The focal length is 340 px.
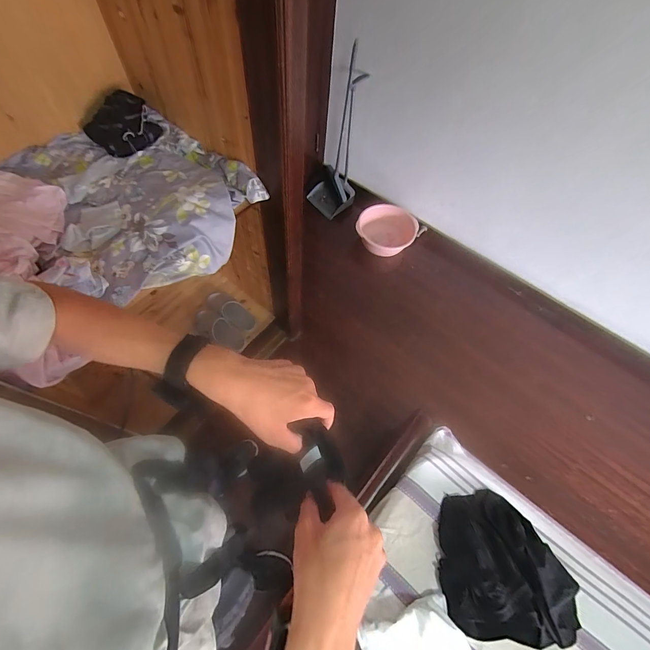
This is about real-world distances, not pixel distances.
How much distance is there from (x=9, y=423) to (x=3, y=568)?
0.353ft

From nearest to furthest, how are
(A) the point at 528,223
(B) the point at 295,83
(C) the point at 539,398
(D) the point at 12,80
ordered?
(B) the point at 295,83 < (D) the point at 12,80 < (C) the point at 539,398 < (A) the point at 528,223

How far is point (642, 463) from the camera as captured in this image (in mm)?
1511

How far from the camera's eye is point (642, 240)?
1476mm

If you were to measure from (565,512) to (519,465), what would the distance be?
24.3 cm

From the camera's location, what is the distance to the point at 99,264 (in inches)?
29.52

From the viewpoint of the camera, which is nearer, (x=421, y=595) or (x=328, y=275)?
(x=421, y=595)

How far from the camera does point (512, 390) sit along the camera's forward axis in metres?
1.521

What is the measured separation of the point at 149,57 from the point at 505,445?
1755mm

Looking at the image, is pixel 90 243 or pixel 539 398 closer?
pixel 90 243

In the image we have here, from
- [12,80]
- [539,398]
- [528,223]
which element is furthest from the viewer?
[528,223]

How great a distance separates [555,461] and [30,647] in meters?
1.617

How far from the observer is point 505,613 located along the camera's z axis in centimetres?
88.1

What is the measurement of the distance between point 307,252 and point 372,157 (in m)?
0.615

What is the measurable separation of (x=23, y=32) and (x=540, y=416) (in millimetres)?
2026

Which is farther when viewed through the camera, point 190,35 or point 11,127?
point 11,127

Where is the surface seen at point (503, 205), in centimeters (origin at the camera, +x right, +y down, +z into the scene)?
(89.3, -61.5, 173.6)

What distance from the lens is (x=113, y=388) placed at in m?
1.358

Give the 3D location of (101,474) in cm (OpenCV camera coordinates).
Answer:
(-22.7, 14.9, 34.0)

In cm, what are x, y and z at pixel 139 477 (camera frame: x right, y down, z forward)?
(-24.8, 19.9, 45.0)

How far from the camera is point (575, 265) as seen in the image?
5.462 feet

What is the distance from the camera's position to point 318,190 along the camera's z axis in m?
1.963

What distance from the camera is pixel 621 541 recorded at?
4.599 ft
